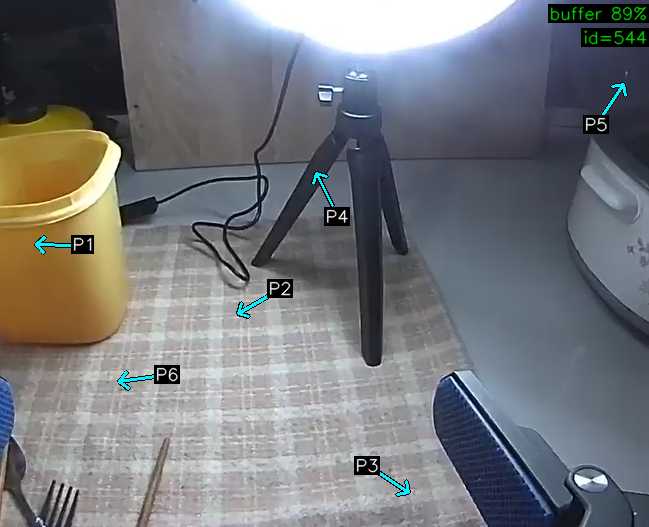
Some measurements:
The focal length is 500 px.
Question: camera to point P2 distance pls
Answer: Its depth is about 40.7 cm.

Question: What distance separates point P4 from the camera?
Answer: It's about 37.3 cm away.

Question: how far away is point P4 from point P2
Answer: 13.2 cm or so.

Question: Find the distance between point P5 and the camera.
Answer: Estimated at 74.5 cm.

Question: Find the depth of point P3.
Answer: About 29.5 cm from the camera.

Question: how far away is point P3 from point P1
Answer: About 28.8 cm.

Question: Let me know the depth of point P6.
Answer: The depth is 34.2 cm.

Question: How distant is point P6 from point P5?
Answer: Roughly 90.1 cm.

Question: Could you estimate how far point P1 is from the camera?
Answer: Roughly 28.3 cm from the viewpoint.

